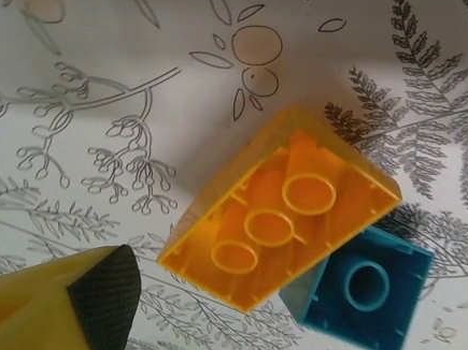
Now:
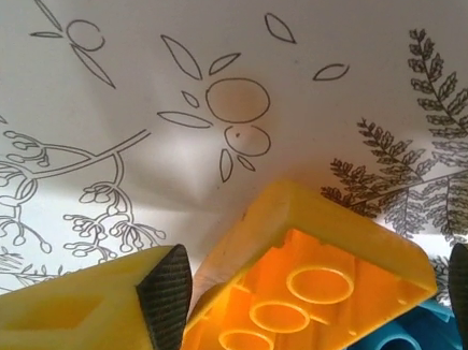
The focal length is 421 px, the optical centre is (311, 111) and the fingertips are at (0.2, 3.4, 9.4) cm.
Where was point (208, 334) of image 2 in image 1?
[202, 245]
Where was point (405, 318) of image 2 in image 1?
[376, 253]
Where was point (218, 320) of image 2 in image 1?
[214, 231]
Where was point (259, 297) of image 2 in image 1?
[255, 207]
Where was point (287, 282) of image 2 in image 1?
[282, 190]
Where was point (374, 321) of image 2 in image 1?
[348, 231]
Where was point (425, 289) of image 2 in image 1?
[393, 197]
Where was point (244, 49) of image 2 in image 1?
[268, 2]
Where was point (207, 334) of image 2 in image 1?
[201, 245]
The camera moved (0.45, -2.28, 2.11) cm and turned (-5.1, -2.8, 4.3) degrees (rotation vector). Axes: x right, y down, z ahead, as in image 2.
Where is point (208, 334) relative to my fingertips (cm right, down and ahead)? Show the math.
Same point in image 1: (202, 245)
Lens distortion: small
Without the rotation = (202, 245) rotated by (5.1, 2.8, -4.3) degrees = (235, 210)
Shift in y = 210 - 334 = -124 px
Pixels from centre = 210 - 111 = 99 px
Depth = (focal length × move down - pixels from centre × move ahead) / shift = (421 × (-2.28) - 99 × 2.11) / (-124) = (-959.88 - 208.89) / (-124) = -1168.77 / (-124) = 9.4 cm
Right of the camera = (x - centre x) × depth / focal length = (208 - 311) × 9.4 / 421 = -2.3 cm
Down from the camera = (y - centre y) × depth / focal length = (334 - 111) × 9.4 / 421 = 5.0 cm
Offset = (right, down, depth) - fingertips = (-2.3, 5.0, 9.4) - (0.2, 3.4, 9.4) = (-2.5, 1.6, 0.0) cm
Between the fingers? maybe
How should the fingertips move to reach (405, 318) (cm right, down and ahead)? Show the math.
Same point in image 1: (376, 253)
Lens distortion: small
Without the rotation = (376, 253) rotated by (5.1, 2.8, -4.3) degrees = (404, 208)
Shift in y = 208 - 318 = -110 px
Pixels from centre = 208 - 111 = 97 px
Depth = (focal length × move down - pixels from centre × move ahead) / shift = (421 × (-2.28) - 97 × 2.11) / (-110) = (-959.88 - 204.67) / (-110) = -1164.55 / (-110) = 10.6 cm
Right of the camera = (x - centre x) × depth / focal length = (405 - 311) × 10.6 / 421 = 2.4 cm
Down from the camera = (y - centre y) × depth / focal length = (318 - 111) × 10.6 / 421 = 5.2 cm
Offset = (right, down, depth) - fingertips = (2.4, 5.2, 10.6) - (0.2, 3.4, 9.4) = (2.2, 1.8, 1.2) cm
Between the fingers? no
